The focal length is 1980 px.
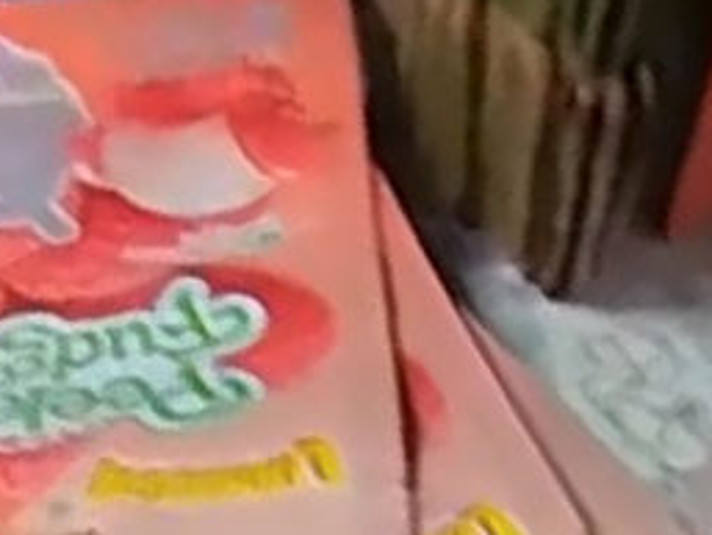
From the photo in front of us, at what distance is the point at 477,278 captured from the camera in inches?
22.25

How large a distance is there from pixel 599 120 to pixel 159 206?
0.119m

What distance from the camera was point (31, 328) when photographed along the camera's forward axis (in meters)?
0.497

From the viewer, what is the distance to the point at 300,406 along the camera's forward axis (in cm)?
45.8

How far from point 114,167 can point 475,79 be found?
0.101 metres

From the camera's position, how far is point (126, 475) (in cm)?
44.0

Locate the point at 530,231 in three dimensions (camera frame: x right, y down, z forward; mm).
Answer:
(48, -10, 546)

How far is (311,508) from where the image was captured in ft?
1.406

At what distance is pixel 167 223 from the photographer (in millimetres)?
522

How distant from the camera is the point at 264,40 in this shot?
565 millimetres

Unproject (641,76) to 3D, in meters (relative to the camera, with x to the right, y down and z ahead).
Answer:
(0.072, -0.048, 0.501)

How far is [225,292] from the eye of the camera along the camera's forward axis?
502mm

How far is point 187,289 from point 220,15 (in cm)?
10.6

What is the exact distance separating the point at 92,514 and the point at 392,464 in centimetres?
6.7

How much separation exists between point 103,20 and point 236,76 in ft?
0.167

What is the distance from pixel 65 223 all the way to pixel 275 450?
4.43 inches

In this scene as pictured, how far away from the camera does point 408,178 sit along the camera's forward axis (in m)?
0.580

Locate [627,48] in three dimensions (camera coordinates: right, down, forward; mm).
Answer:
(67, -54, 489)
